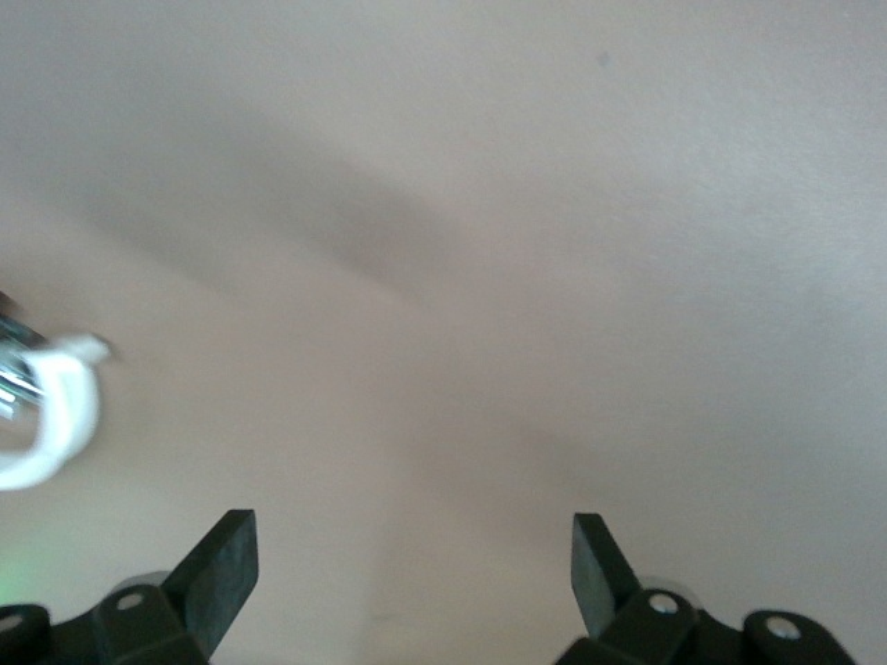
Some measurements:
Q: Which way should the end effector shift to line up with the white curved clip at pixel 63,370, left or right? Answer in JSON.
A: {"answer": "left"}
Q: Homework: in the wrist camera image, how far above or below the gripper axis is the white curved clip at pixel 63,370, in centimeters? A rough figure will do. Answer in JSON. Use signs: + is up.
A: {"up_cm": 3}
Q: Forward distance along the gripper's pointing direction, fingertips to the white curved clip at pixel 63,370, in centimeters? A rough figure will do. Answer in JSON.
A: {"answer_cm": 14}
